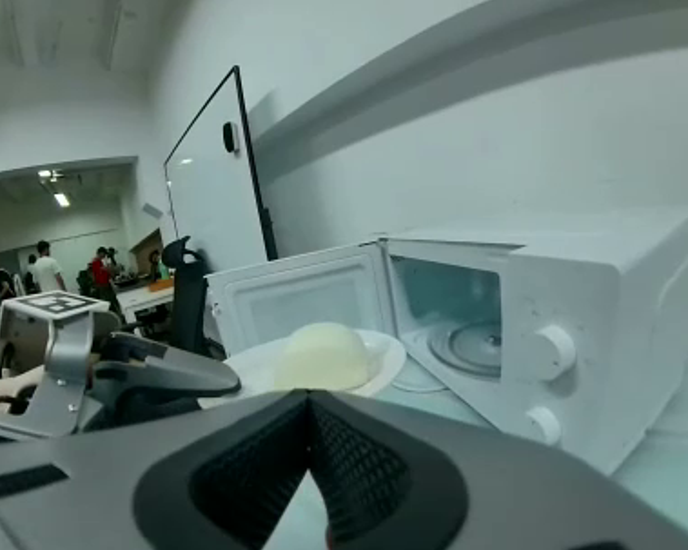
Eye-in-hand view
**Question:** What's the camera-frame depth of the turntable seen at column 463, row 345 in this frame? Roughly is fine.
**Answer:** It's roughly 49 centimeters from the lens.

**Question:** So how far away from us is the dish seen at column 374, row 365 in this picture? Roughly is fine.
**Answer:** Looks like 24 centimeters.

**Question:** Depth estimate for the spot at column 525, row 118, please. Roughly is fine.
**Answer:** The spot at column 525, row 118 sits about 58 centimeters away.

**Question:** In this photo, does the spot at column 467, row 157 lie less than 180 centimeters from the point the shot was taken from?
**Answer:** yes

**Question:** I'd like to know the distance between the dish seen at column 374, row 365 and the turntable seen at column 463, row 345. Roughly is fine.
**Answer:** Estimated: 32 centimeters.

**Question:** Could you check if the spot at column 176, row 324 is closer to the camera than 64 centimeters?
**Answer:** no

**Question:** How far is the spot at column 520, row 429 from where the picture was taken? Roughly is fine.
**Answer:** Looks like 23 centimeters.

